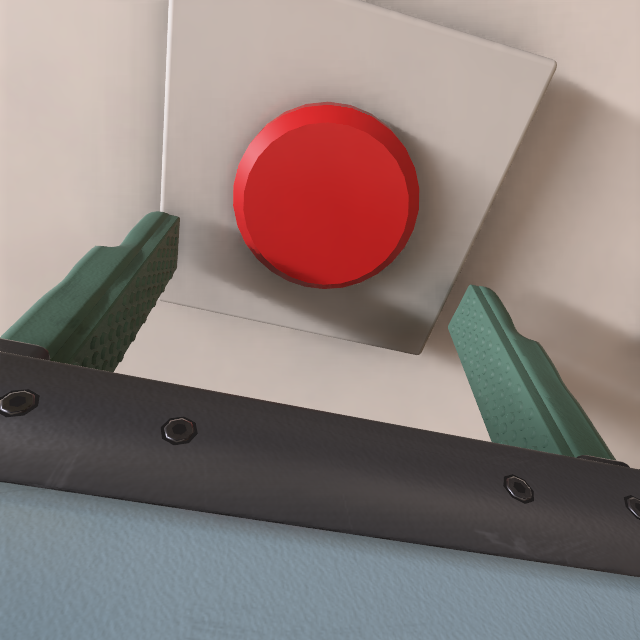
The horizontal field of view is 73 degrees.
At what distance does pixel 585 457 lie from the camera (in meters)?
0.091

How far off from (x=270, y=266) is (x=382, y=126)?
0.186 feet

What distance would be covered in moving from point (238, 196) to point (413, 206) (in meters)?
0.055

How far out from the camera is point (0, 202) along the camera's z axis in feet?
0.545

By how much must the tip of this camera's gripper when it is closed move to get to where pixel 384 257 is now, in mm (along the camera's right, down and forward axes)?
(20, -5, -8)

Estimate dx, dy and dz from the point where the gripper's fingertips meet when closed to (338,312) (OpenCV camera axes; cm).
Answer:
(0.6, 1.3, 1.7)

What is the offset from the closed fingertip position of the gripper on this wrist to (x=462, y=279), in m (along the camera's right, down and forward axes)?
(0.058, -0.001, 0.028)

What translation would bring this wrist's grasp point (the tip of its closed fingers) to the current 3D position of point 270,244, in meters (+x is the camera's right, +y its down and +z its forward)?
(-0.018, -0.009, -0.010)

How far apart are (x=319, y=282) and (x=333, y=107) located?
2.16 inches

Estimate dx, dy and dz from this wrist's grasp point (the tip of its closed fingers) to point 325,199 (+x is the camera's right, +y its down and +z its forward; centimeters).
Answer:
(0.0, -2.2, -1.8)

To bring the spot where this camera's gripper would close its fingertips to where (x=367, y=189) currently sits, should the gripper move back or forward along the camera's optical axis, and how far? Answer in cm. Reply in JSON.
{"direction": "back", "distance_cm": 2.0}

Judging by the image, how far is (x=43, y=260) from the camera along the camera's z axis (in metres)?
0.179

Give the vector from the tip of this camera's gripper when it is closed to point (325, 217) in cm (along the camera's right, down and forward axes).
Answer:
(0.0, -1.7, -1.5)

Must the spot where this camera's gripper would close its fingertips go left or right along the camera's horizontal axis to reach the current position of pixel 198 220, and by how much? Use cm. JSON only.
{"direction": "left", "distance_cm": 4.4}

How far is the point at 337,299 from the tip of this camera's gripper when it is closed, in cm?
1.7

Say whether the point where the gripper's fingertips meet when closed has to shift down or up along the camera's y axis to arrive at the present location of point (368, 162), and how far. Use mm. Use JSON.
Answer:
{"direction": "up", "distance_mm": 31}

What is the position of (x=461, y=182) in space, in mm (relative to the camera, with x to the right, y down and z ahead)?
(46, -45, 141)

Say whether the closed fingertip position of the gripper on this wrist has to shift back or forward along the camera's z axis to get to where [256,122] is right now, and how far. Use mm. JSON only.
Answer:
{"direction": "back", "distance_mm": 20}

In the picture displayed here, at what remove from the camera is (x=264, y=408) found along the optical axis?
0.214 feet

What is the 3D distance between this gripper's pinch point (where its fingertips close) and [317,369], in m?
0.069
